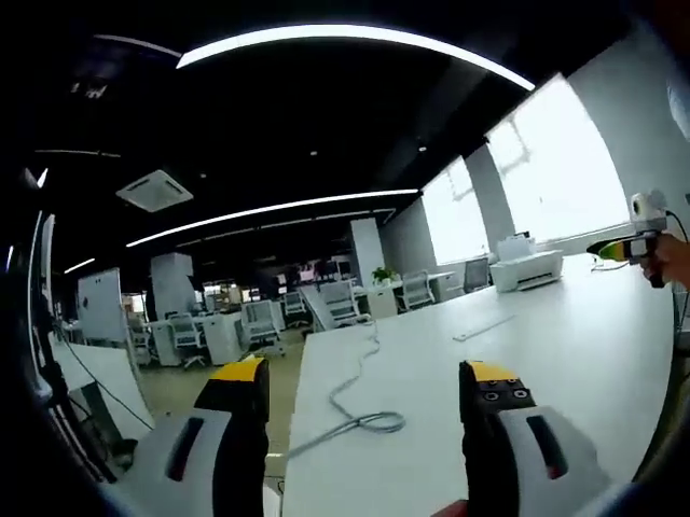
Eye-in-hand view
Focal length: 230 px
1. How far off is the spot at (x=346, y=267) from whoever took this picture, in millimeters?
5713 mm.
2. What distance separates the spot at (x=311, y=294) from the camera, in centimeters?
150 cm from the camera.
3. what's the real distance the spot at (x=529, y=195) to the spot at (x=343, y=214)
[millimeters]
That's roughly 4087 mm.
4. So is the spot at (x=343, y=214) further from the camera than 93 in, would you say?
yes
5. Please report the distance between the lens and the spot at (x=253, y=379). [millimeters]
82 mm.
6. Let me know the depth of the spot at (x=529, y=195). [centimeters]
223 cm from the camera.
